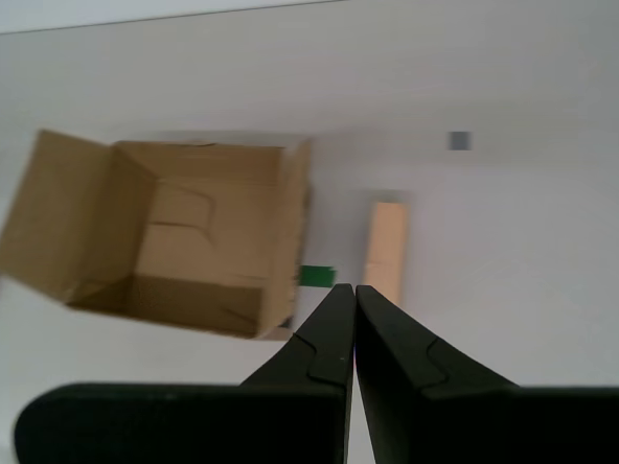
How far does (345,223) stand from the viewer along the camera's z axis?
20.10 inches

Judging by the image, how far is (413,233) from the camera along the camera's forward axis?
19.12 inches

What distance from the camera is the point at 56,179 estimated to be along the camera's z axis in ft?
1.503

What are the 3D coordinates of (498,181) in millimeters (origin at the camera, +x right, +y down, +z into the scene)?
(224, -60, 477)

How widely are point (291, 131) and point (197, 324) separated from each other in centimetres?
28.6

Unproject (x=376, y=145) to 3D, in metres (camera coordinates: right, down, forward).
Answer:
(0.088, -0.112, 0.529)

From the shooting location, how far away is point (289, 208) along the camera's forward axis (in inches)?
15.52

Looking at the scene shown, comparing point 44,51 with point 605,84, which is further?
point 44,51

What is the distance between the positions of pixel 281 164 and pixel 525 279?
11.94 inches

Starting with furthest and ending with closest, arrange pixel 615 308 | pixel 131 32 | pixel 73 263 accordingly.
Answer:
pixel 131 32 → pixel 73 263 → pixel 615 308

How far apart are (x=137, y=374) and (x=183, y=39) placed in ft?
1.706

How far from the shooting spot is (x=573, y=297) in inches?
16.72

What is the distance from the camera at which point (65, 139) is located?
1.523 feet

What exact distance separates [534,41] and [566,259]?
0.288 metres

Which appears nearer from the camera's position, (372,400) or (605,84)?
(372,400)

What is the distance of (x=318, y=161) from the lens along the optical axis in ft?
1.775

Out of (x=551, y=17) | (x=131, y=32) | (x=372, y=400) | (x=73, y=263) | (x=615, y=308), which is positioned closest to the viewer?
(x=372, y=400)

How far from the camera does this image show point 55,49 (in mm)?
734

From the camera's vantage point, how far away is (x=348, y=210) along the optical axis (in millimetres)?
514

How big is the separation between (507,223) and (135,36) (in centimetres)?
66.1

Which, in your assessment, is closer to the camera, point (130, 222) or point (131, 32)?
point (130, 222)

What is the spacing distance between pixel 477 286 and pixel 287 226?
0.749 feet

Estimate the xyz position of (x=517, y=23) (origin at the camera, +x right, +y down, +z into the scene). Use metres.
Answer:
(0.276, -0.277, 0.527)
